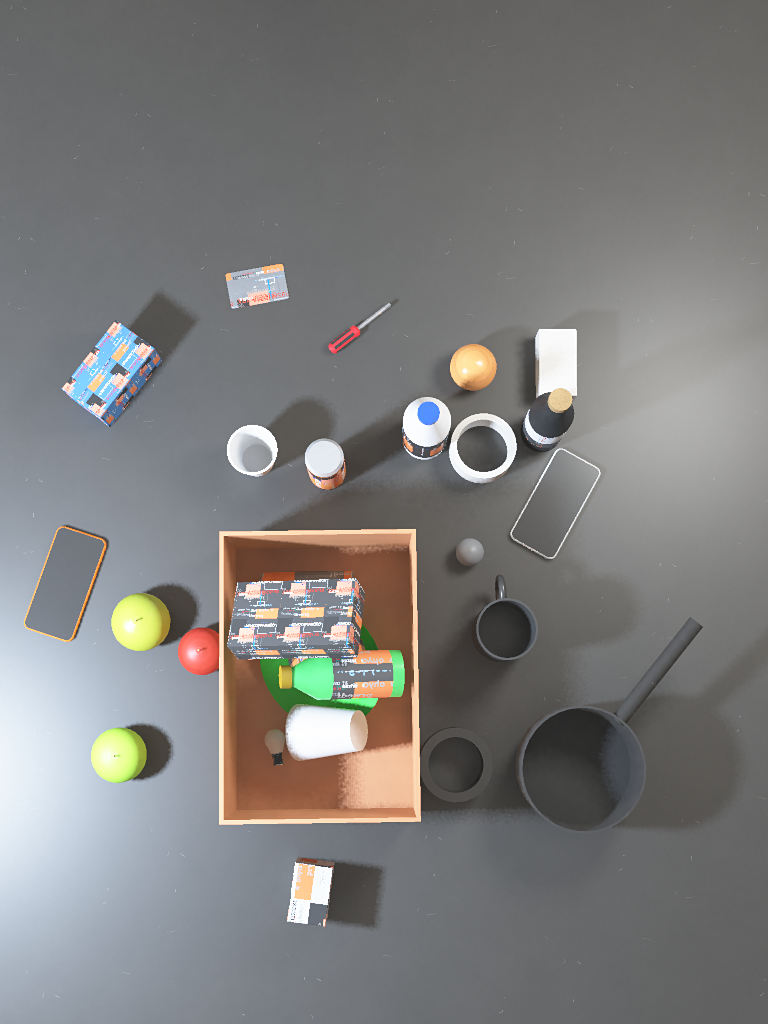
3D distance between the phone located at 65,584 and the cup located at 252,450 = 1.1 ft
the ball located at 469,552 depth from viewpoint = 6.7 ft
range to the block located at 556,361 = 6.8 ft
camera depth of the phone located at 65,584 = 6.7 ft
point 645,493 distance from viewpoint = 6.8 ft
lens-to-cup located at 252,450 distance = 6.8 ft
point 147,948 camera distance = 6.6 ft
